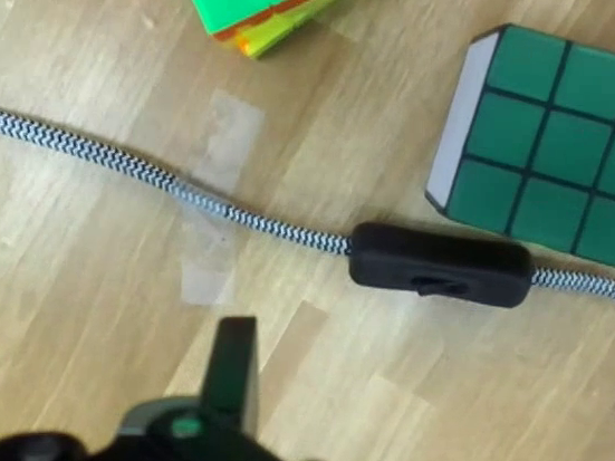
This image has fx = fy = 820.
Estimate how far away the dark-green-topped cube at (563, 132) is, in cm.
21.4
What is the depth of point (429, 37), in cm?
27.0
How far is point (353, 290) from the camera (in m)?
0.283
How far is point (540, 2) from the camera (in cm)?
26.7
